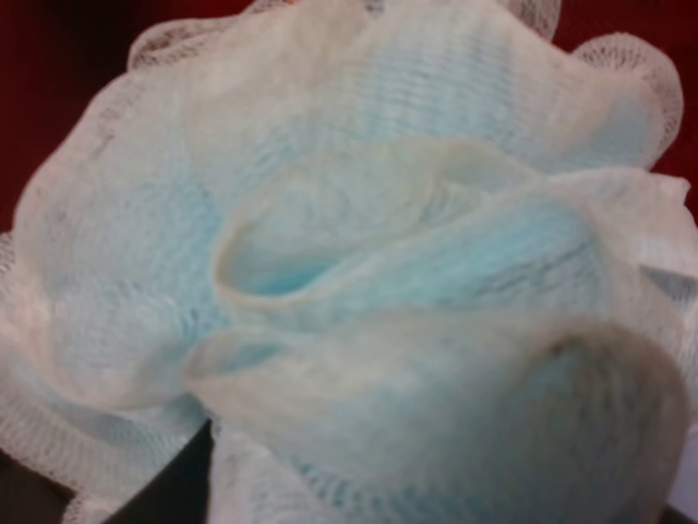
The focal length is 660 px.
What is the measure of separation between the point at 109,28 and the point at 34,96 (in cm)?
4.0

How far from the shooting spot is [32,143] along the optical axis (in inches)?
10.15

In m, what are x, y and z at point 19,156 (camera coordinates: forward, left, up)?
(0.260, 0.129, 0.041)

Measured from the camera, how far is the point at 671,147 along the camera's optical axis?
0.760 ft

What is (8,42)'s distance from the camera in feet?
0.83

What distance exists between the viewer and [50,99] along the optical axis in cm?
25.4

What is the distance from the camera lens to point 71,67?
0.25m

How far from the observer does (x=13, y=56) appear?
0.829 feet

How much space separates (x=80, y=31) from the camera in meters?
0.25

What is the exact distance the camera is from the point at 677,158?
0.23 metres

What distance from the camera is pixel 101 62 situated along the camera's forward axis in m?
0.25

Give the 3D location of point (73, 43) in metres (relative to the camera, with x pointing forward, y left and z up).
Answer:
(0.249, 0.103, 0.081)

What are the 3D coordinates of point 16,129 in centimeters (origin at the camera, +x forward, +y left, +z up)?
(25.8, 12.8, 5.1)
